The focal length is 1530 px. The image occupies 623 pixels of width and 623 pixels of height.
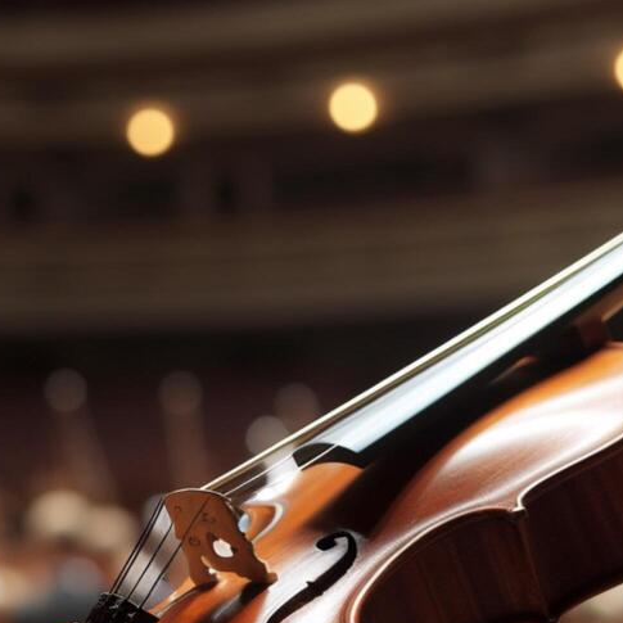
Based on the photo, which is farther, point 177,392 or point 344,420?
point 177,392

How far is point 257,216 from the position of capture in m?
12.6

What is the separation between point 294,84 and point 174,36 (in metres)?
1.07

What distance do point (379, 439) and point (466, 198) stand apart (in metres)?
10.9

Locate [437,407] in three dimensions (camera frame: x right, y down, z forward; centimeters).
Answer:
(9, 7, 104)

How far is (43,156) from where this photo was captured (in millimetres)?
13540

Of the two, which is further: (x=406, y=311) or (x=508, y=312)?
(x=406, y=311)

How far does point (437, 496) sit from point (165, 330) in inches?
459

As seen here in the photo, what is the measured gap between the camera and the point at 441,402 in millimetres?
1039

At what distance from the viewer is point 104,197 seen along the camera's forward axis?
1389 cm

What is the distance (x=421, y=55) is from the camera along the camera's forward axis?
12.1 m

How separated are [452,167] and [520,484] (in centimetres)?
1263

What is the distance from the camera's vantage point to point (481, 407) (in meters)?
1.14

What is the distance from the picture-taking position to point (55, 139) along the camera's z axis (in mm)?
12901

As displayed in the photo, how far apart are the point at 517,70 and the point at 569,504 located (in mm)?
11048

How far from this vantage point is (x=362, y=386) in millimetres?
12395

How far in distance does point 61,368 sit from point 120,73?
253cm

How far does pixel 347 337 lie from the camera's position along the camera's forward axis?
12.7 m

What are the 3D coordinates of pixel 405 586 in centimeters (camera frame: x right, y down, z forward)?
(6, 17, 94)

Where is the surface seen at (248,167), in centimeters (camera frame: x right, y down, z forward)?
(-55, -126, 1348)

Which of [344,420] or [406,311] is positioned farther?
[406,311]
